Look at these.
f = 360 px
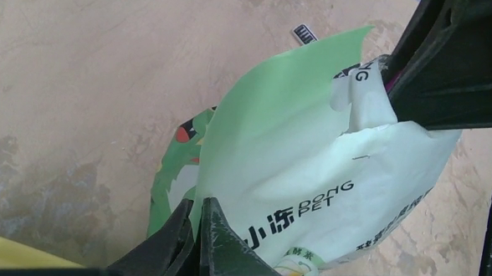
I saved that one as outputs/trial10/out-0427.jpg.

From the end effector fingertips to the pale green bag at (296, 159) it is 4.8 centimeters.
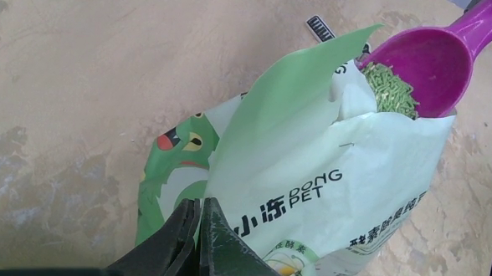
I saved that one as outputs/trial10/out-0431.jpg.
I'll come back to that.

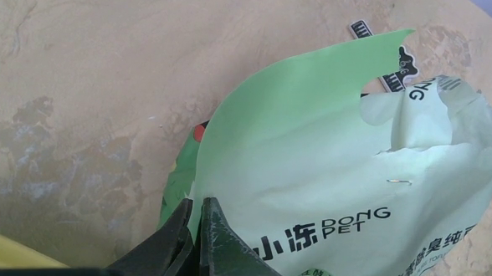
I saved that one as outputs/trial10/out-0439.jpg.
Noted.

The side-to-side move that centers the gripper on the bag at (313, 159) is 4.8 centimeters to the right.
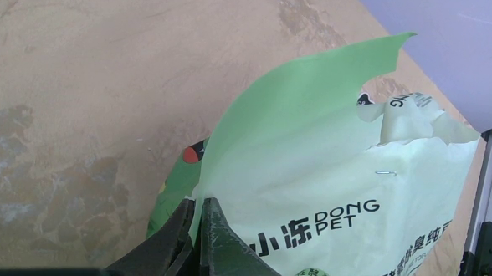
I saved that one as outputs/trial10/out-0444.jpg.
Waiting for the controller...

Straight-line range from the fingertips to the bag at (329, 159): 6.1 centimeters.
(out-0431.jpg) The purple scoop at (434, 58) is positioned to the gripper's right.
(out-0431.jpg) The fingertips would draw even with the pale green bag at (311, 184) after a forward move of 2.7 centimeters.
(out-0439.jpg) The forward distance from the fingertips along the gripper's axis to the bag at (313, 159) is 1.8 centimeters.
